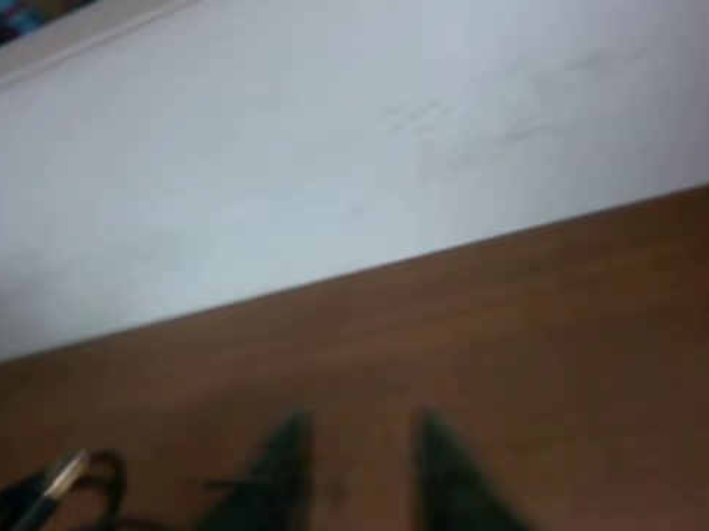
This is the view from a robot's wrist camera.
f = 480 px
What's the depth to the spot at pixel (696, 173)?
about 531 mm
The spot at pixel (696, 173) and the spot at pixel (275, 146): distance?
about 473 mm
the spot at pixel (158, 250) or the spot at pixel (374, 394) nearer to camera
the spot at pixel (374, 394)
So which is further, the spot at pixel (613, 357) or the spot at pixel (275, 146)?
the spot at pixel (275, 146)
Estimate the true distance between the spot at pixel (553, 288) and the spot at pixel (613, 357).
about 102 mm
